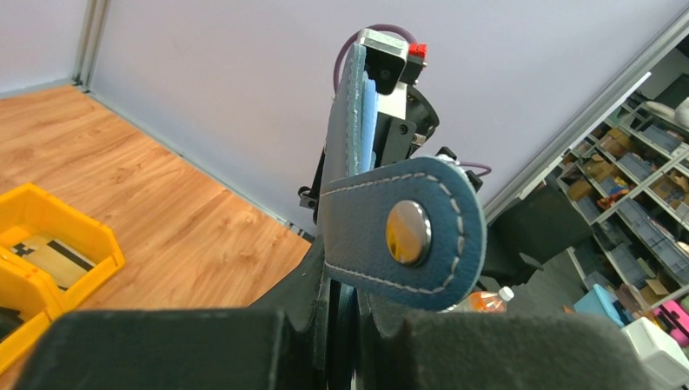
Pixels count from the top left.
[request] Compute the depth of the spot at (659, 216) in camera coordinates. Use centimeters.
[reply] Around 433.2 centimeters.
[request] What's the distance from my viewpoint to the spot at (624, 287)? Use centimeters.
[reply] Around 395.4 centimeters.
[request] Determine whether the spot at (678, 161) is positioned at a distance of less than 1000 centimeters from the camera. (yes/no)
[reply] Yes.
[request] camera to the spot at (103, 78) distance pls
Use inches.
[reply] Around 37.4 inches.
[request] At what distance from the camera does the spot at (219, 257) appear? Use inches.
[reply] Around 30.0 inches.
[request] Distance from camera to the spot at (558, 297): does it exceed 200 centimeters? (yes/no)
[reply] Yes.
